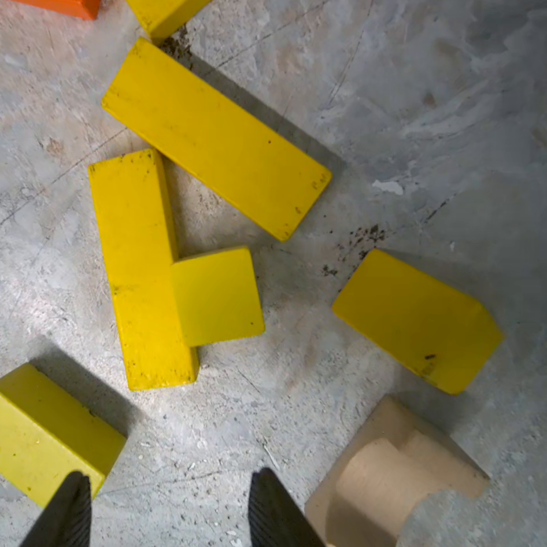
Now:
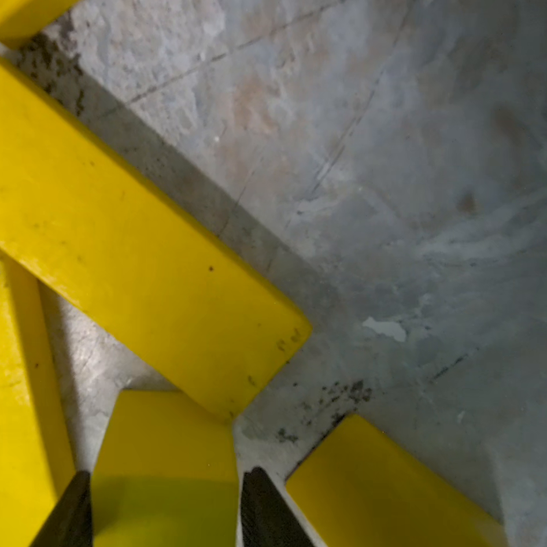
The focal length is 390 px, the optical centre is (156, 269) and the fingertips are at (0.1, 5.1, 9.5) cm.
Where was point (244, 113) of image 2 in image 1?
[284, 64]
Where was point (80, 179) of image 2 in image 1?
[195, 100]
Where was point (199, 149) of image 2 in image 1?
[258, 88]
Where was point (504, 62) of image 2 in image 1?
[436, 15]
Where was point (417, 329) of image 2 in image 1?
[410, 185]
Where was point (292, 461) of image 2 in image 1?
[334, 290]
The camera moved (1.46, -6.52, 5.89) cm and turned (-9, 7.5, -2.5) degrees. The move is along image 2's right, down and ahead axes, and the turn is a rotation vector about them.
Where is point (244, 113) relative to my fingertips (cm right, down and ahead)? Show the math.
Same point in image 1: (284, 64)
Lens distortion: small, but non-square pixels can throw off triangulation
Depth ≈ 8.8 cm
Right of the camera ≈ 2.0 cm
Down from the camera ≈ -3.3 cm
Offset = (right, down, depth) − fingertips = (2.0, -3.3, 8.8) − (0.1, 5.1, 9.5) = (1.9, -8.4, -0.7) cm
Between the fingers? no
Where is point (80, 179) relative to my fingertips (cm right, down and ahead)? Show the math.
Same point in image 1: (195, 100)
Lens distortion: small, but non-square pixels can throw off triangulation
Depth ≈ 7.9 cm
Right of the camera = (x − centre x) × depth / focal length = (80 − 156) × 7.9 / 390 = -1.5 cm
Down from the camera = (y − centre y) × depth / focal length = (179 − 269) × 7.9 / 390 = -1.8 cm
Offset = (right, down, depth) − fingertips = (-1.5, -1.8, 7.9) − (0.1, 5.1, 9.5) = (-1.6, -6.9, -1.6) cm
Between the fingers? no
